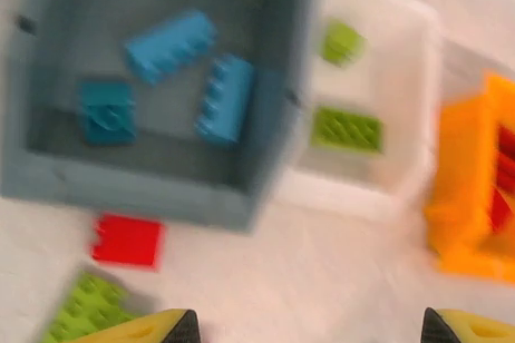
Query: Scanning the image column by column from right to left, which do you reach first, the long green lego at pixel (89, 310) or the small green lego at pixel (342, 129)?
Result: the small green lego
Query: Which side of the frame, left or right, would you cut away to lose the long green lego at pixel (89, 310) while keeping the small green lego at pixel (342, 129)?
Result: left
Query: A person stands in front of the camera, facing it. Which of their hands, right or left, is farther from the blue brick at pixel (174, 43)?
Result: left
